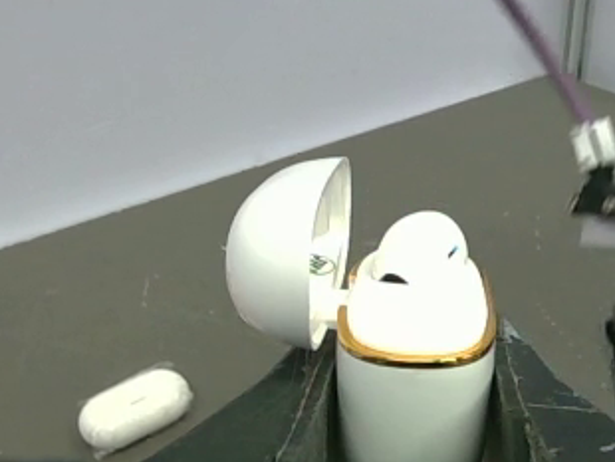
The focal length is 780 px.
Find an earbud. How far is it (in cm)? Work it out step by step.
Position in the image: (425, 242)
Edge pixels: (379, 246), (465, 246)
Span in the image = 465 - 379 = 86 px
True span ≈ 1.4 cm
Depth = focal length * true span / span in the image = 780 * 1.4 / 86 = 12.7 cm
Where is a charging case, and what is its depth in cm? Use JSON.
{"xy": [415, 342], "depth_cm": 10.8}
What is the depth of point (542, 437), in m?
0.09
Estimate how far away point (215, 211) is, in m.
0.71
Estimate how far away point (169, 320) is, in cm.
57.1
